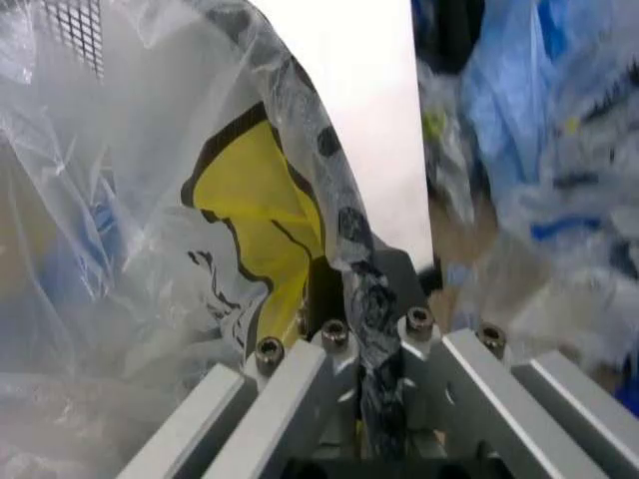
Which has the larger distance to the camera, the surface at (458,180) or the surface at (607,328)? surface at (458,180)
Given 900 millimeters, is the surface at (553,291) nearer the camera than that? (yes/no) yes
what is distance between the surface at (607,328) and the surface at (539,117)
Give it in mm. 300
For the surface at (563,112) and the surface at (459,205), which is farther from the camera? surface at (459,205)
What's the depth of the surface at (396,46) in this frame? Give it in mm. 434
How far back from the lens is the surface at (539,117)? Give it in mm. 575
